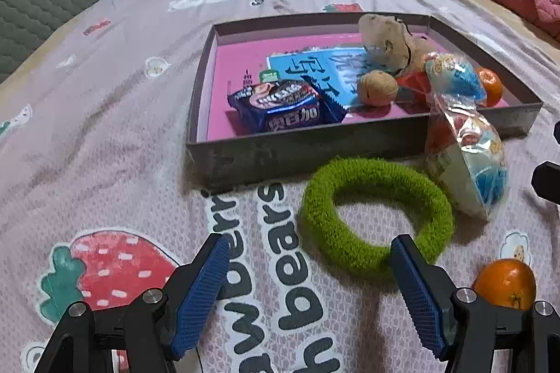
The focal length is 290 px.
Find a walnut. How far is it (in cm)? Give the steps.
Position in the image: (377, 88)
Edge pixels: (357, 87), (398, 90)
Size in pixels = √((398 - 357)² + (90 - 87)²) = 41 px
Real size ≈ 3.2 cm
Distance from the camera = focal length · real size / size in pixels = 290 · 3.2 / 41 = 22.6 cm
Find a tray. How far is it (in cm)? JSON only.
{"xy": [354, 148], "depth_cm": 18.1}
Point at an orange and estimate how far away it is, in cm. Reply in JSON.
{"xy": [491, 85], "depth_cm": 21.2}
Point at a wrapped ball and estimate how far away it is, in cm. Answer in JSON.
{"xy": [454, 73], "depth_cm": 18.9}
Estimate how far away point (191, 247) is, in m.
0.144
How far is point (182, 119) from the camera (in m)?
0.221
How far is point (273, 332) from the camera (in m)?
0.118
